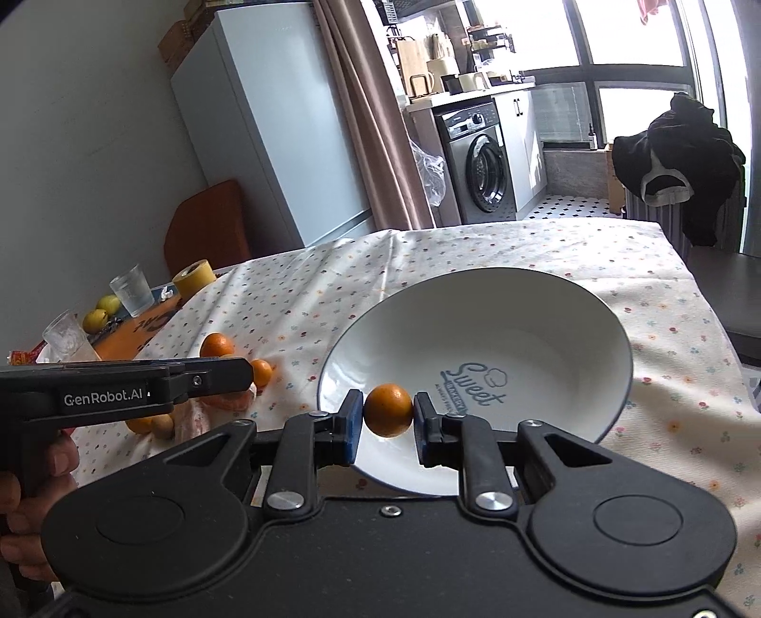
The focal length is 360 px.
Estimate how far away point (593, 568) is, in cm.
3.5
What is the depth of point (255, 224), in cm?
117.5
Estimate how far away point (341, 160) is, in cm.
113.9
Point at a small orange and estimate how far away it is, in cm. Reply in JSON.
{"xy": [389, 410], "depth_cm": 12.8}
